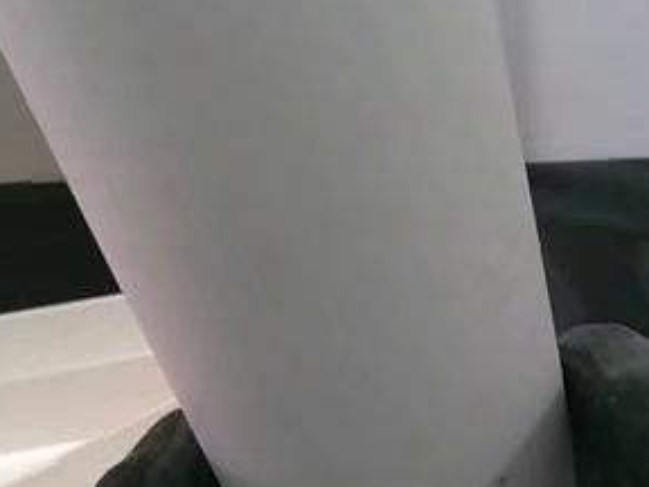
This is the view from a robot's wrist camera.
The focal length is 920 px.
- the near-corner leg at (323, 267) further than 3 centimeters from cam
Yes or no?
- yes
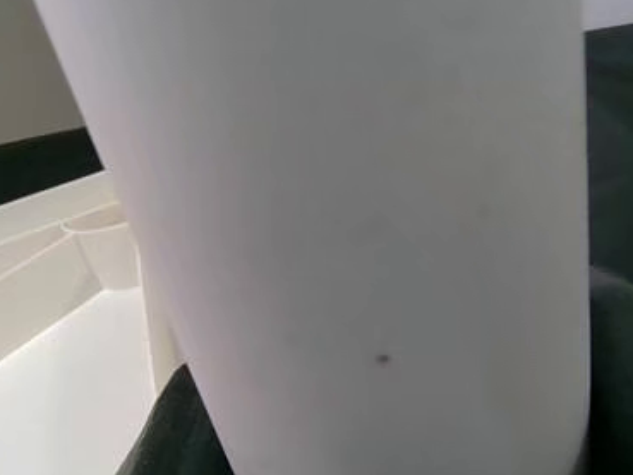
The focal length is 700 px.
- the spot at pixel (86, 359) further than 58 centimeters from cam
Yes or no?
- no
